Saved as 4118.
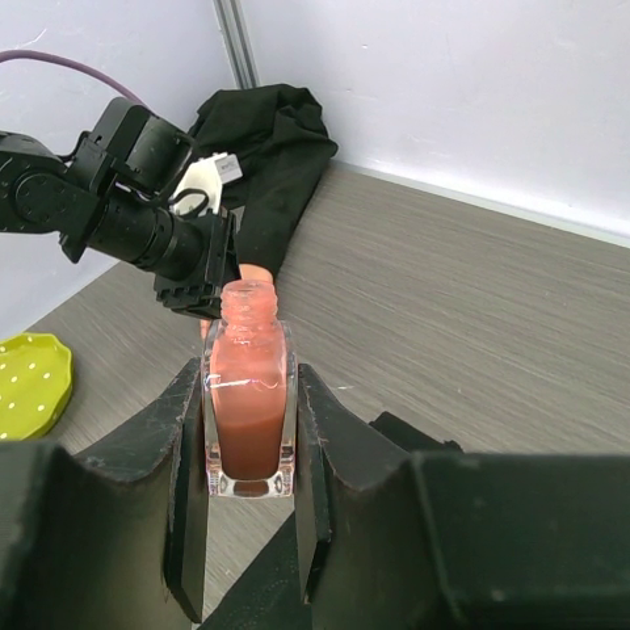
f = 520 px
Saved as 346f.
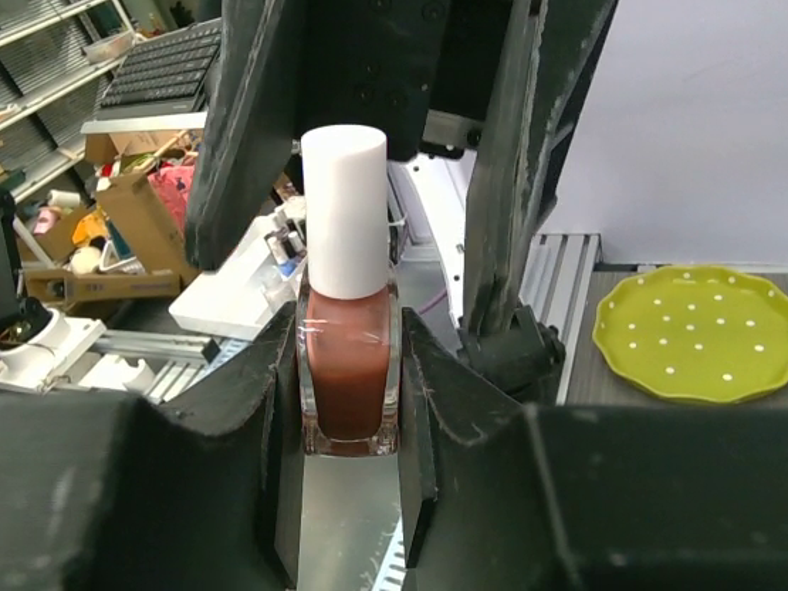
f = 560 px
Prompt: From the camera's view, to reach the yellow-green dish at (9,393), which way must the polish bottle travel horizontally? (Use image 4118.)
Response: left

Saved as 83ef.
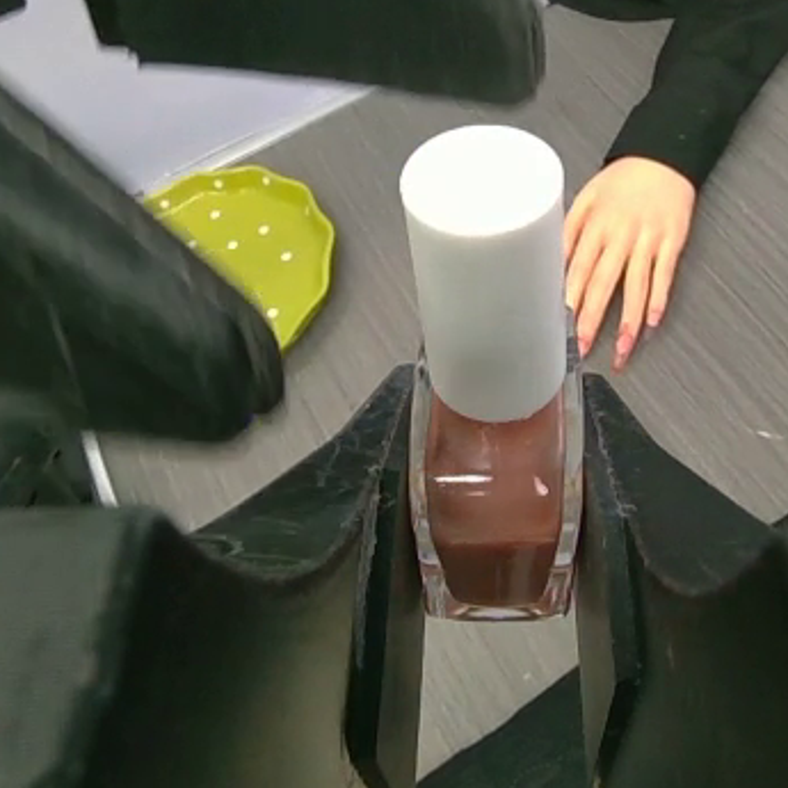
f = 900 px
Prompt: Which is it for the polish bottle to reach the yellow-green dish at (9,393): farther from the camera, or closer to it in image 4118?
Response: farther

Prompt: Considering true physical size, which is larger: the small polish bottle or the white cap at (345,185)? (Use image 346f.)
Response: the small polish bottle

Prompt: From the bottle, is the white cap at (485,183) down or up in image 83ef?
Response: up

